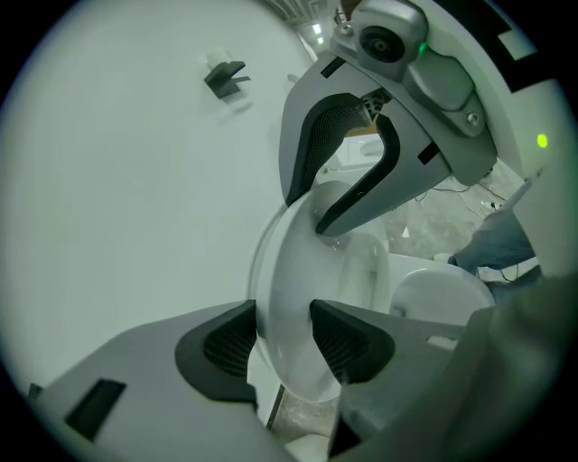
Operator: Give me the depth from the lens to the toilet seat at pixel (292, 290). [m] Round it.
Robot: 0.10 m
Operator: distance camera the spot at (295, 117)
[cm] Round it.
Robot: 7 cm
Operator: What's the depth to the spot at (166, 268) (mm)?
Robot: 253 mm
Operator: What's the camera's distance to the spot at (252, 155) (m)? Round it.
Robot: 0.50 m
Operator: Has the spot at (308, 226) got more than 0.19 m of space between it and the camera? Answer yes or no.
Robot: No
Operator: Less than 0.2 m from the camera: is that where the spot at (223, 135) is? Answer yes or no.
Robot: No
